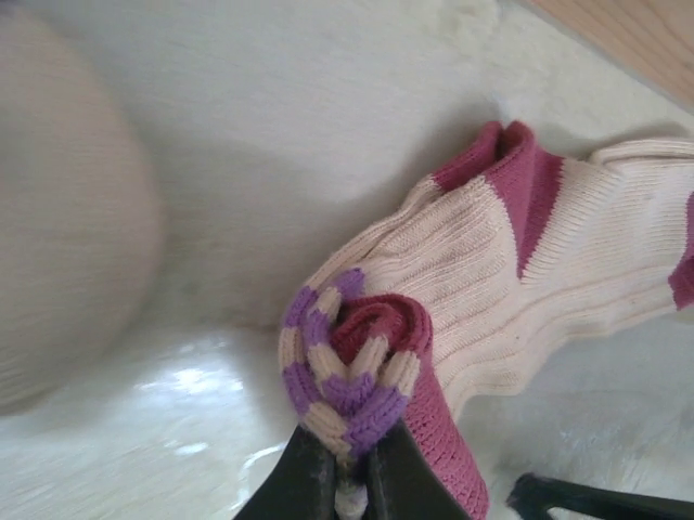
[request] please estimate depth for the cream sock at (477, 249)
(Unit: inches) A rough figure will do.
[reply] 5
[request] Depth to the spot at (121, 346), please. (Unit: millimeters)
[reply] 105
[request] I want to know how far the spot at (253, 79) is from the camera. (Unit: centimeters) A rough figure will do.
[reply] 11
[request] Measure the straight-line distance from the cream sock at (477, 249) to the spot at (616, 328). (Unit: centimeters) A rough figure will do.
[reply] 11
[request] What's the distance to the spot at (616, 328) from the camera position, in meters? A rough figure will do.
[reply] 0.20
